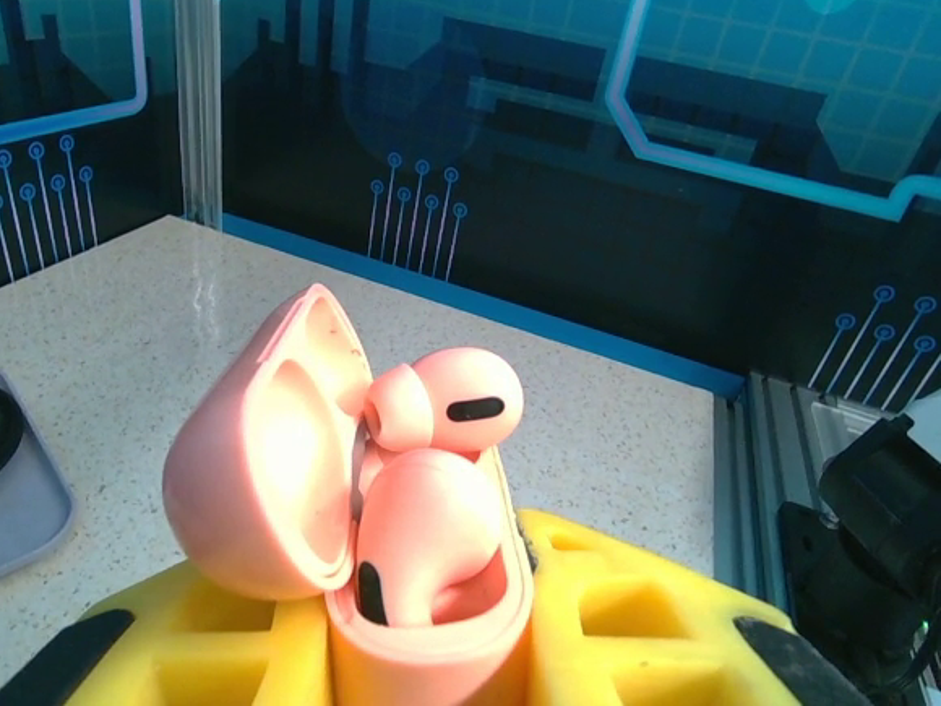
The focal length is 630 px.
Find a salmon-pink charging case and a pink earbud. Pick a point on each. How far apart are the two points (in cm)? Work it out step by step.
Salmon-pink charging case: pixel (257, 479), depth ≈ 5.3 cm
Pink earbud: pixel (456, 401), depth ≈ 8.5 cm
Offset in the image plane ≈ 1.9 cm
Depth offset = 8.5 - 5.3 = 3.2 cm
Distance = sqrt(offset in the image plane^2 + depth offset^2) = sqrt(1.9^2 + 3.2^2) = 3.7 cm
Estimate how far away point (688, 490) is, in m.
0.522
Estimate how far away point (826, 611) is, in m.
0.413
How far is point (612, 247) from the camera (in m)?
0.704
